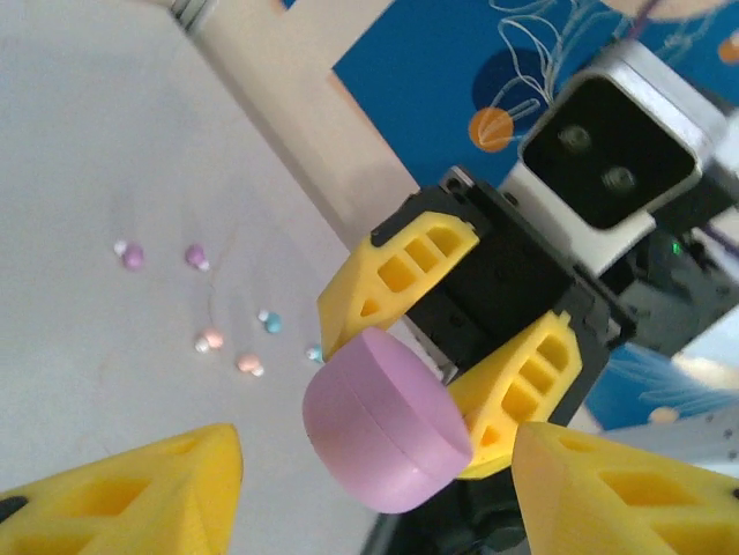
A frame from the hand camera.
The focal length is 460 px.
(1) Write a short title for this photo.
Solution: Robot gripper holding a rounded object
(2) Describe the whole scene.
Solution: A black robot gripper with yellow fingers holds a rounded pinkish-purple object, with another pair of yellow fingers in the foreground. Several small two-toned items in purple, peach and blue lie on a pale surface to the left. A blue area with pale lines and orange circles is visible in the background.
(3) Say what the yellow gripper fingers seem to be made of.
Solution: They seem to be made of plastic.
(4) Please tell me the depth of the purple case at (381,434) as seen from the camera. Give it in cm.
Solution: 9.1 centimeters
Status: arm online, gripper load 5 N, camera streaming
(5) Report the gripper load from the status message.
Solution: The gripper load is 5 N.
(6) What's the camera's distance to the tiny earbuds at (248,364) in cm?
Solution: 42.8 centimeters
